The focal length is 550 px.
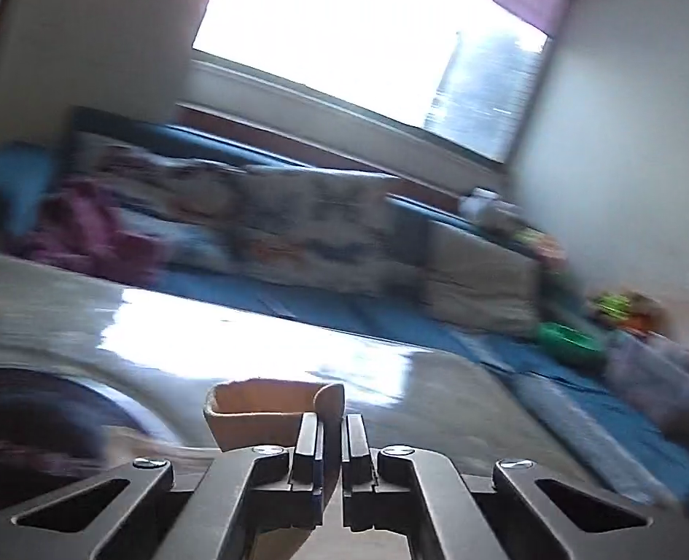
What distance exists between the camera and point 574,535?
6.8 centimetres

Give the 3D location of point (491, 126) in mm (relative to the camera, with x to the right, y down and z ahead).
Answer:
(922, -967, 3236)

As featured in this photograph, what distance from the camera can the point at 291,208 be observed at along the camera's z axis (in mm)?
1963

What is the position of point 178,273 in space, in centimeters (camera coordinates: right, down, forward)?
(-50.3, -2.0, 159.9)

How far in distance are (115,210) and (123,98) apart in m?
0.58

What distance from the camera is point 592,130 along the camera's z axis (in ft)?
8.92

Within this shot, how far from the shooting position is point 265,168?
1949 millimetres

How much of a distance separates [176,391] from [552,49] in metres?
3.42

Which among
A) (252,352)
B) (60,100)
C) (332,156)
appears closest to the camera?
(252,352)

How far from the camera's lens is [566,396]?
5.762 ft

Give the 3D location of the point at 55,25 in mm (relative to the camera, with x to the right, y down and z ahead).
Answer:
(-1051, -940, 1622)

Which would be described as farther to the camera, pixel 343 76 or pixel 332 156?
pixel 343 76

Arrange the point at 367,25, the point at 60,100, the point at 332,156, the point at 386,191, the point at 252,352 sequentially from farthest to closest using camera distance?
the point at 367,25, the point at 332,156, the point at 386,191, the point at 60,100, the point at 252,352

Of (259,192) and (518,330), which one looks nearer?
(259,192)

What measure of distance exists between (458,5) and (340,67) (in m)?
0.82

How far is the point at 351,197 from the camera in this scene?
6.737ft

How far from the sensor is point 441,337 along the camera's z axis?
195.3 cm

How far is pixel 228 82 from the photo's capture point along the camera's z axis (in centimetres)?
251.0

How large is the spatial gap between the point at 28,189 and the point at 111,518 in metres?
1.43

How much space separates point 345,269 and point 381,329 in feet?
1.09

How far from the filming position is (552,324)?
2317 mm

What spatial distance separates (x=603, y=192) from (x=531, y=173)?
0.59 m

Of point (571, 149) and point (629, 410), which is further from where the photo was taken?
point (571, 149)
